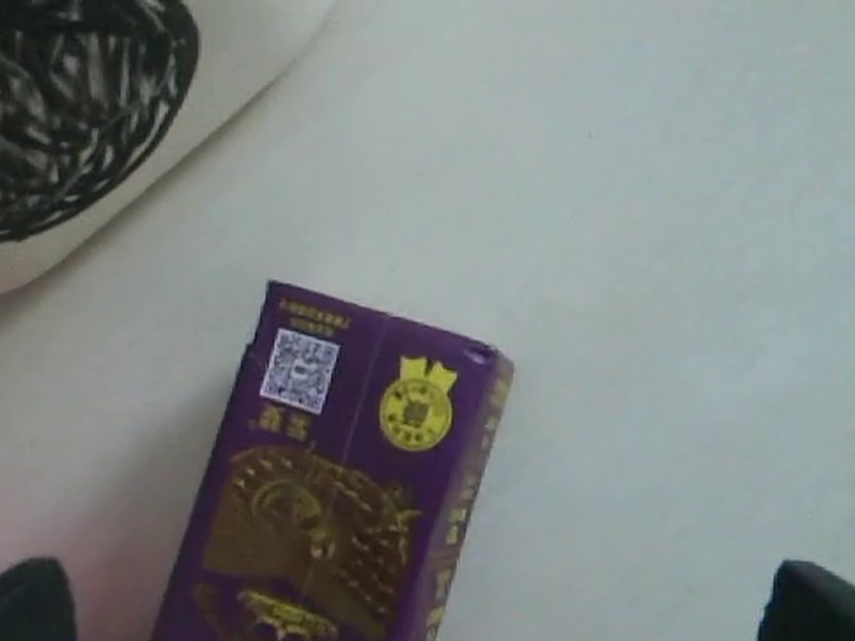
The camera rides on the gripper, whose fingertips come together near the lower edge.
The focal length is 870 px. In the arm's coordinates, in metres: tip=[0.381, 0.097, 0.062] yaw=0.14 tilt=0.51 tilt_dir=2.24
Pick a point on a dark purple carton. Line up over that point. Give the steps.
Dark purple carton: pixel (330, 539)
Spot straight below the gripper: (502, 561)
Gap right in the picture ≈ -0.025 m
Gap up in the picture ≈ 0.007 m
Picture right, in the arm's axes = (cos(yaw), sin(yaw)) = (cos(0.14), sin(0.14)) = (0.990, 0.140)
Picture up, in the arm's axes = (-sin(yaw), cos(yaw)) = (-0.140, 0.990)
Move = gap right × picture right + gap up × picture up = -0.025 × (0.990, 0.140) + 0.007 × (-0.140, 0.990) = (-0.026, 0.003) m
New position = tip + move = (0.381, 0.097) + (-0.026, 0.003) = (0.355, 0.100) m
Distance to move = √((-0.026)² + 0.003²) = 0.026 m
Lined up already (within 0.02 m)? 0.026 ≥ 0.02, so no
